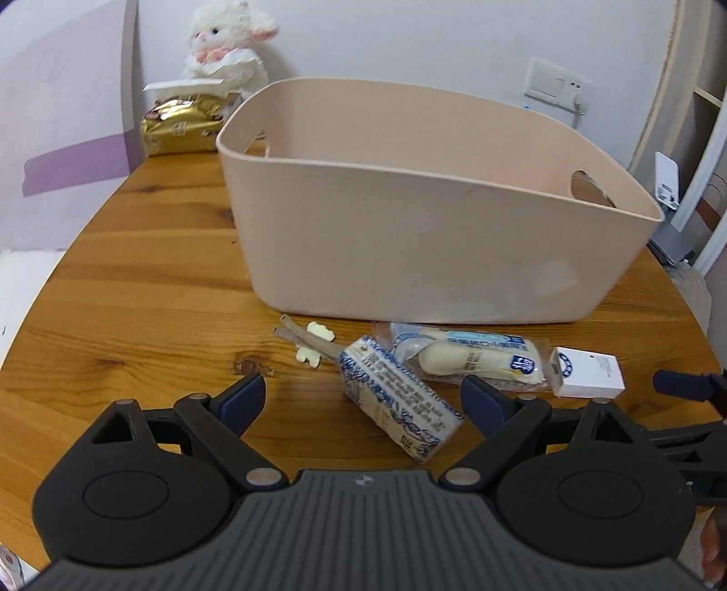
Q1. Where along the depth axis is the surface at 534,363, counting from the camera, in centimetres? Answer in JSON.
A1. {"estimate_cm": 19.2}

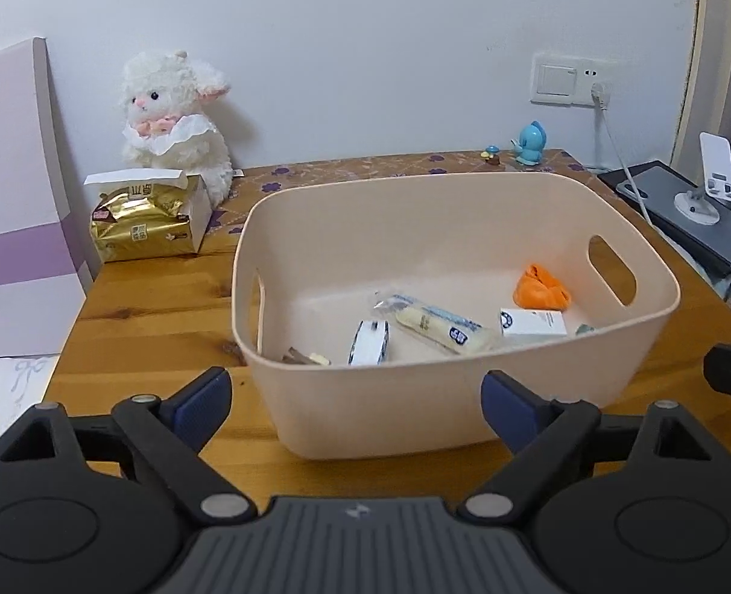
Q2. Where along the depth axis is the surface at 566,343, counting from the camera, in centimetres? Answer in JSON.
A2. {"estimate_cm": 22.6}

